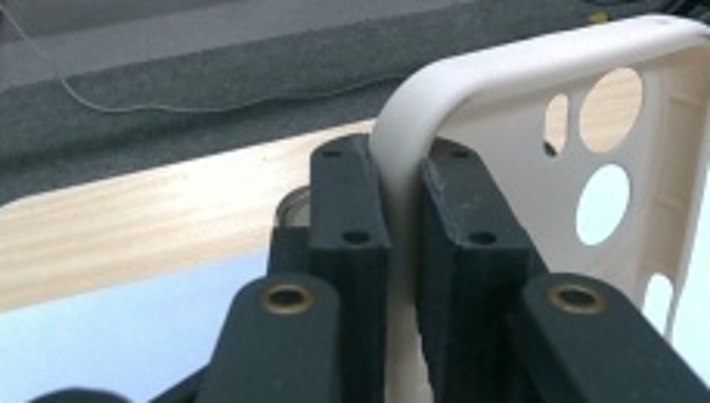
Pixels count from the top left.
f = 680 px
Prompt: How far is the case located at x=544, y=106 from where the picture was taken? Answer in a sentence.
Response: The camera is separated from the case located at x=544, y=106 by 162 millimetres.

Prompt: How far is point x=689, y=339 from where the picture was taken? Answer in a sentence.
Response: The camera is separated from point x=689, y=339 by 292 millimetres.

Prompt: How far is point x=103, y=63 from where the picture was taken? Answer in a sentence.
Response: The camera is separated from point x=103, y=63 by 1592 millimetres.

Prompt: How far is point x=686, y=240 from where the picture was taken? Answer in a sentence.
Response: The camera is separated from point x=686, y=240 by 205 millimetres.

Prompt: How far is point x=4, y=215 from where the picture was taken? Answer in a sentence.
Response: The camera is separated from point x=4, y=215 by 374 millimetres.

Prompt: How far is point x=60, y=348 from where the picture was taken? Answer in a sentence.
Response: The camera is separated from point x=60, y=348 by 291 millimetres.

